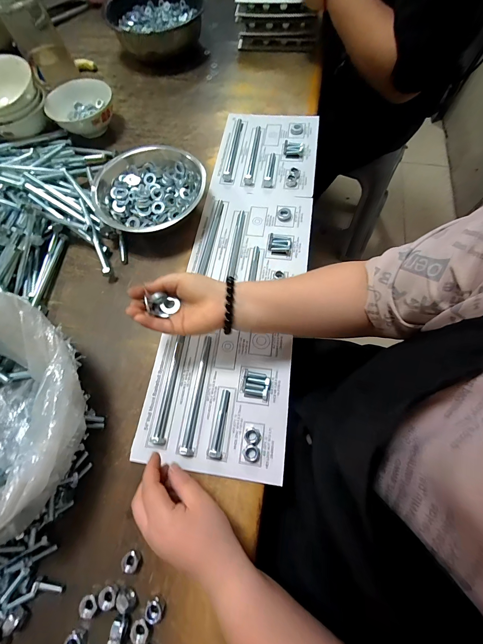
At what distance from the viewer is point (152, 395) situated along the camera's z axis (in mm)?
371

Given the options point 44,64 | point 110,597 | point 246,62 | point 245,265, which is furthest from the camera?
point 246,62

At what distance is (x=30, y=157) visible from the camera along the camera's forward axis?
507 millimetres

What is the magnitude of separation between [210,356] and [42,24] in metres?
0.726

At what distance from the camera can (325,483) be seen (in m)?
0.278

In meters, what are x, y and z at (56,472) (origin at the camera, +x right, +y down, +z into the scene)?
(-0.198, 0.161, 0.290)

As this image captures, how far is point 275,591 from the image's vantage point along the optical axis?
0.234 meters

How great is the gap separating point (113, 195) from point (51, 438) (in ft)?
1.265

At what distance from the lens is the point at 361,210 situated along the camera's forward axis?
107.3cm

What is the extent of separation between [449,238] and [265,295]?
0.171m

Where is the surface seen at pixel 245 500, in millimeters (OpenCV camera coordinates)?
(5, 211, 319)

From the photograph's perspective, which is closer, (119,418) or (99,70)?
(119,418)

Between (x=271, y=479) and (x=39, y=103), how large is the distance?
2.568ft

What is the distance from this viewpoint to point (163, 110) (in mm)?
612

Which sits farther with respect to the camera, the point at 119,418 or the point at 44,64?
the point at 44,64

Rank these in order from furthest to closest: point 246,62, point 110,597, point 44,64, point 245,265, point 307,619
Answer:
point 246,62
point 44,64
point 245,265
point 110,597
point 307,619

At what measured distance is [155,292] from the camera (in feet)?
1.052

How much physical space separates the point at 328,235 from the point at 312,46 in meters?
0.638

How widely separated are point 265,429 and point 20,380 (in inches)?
12.22

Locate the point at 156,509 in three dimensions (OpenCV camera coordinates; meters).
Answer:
(-0.078, 0.172, 0.248)

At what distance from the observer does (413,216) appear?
1355 mm

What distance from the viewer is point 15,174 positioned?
46.4 centimetres

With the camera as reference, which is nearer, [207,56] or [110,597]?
[110,597]
